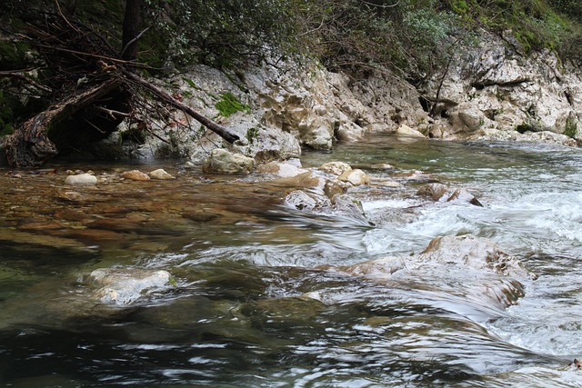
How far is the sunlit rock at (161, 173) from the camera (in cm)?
718.2
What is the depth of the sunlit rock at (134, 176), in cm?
694.5
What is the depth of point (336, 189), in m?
6.99
